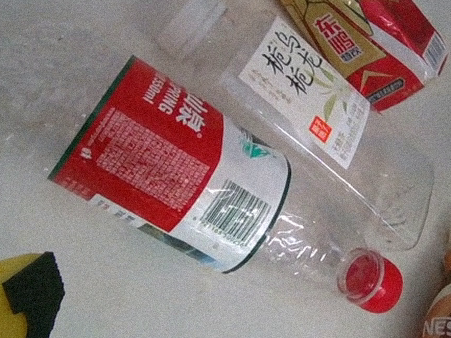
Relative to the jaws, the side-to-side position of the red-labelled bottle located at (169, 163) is thirty-six millimetres left.
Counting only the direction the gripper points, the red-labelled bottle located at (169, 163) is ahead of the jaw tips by seventy-two millimetres.
